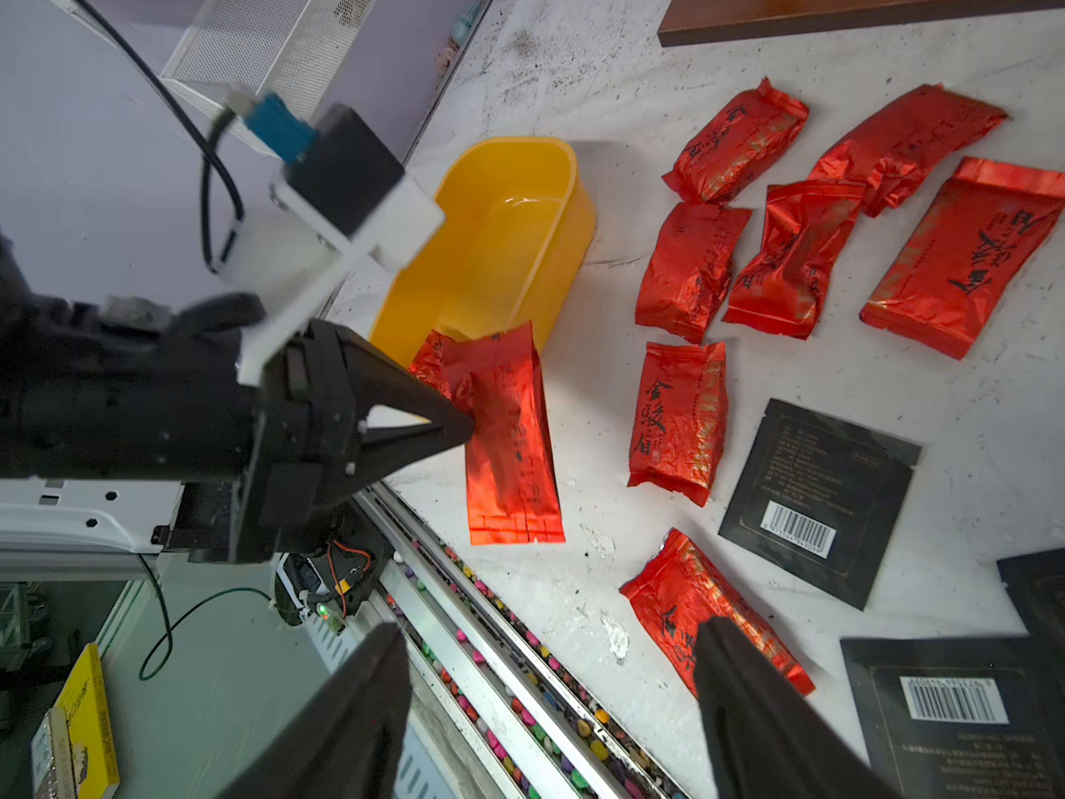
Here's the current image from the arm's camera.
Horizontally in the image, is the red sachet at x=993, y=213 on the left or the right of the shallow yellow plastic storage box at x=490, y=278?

Right.

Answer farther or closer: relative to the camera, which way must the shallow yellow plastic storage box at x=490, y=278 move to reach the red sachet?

Closer.

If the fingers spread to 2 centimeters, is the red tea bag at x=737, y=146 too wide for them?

Yes.

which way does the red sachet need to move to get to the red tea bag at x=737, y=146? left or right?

Left.

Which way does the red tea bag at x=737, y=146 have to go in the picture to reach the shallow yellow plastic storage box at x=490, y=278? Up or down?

Down.

